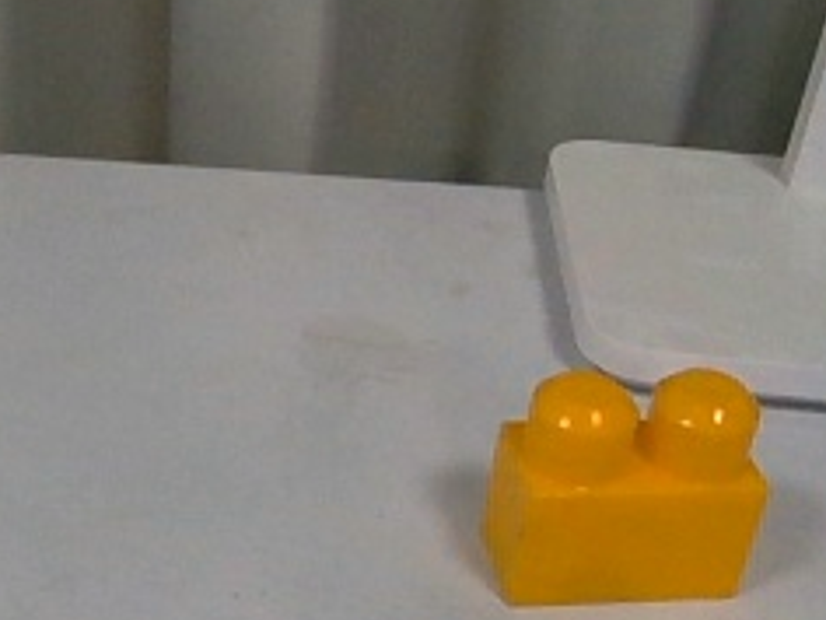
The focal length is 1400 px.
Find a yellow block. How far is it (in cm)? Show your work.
Position in the image: (617, 506)
Opposite edges: (490, 488), (763, 481)
Span in pixels = √((763 - 490)² + (488 - 481)²) = 273 px
Real span ≈ 6.9 cm
Distance = focal length × real span / span in pixels = 1400 × 6.9 / 273 = 35.4 cm
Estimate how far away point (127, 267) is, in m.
0.517
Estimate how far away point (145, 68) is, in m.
0.673
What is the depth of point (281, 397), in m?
0.450
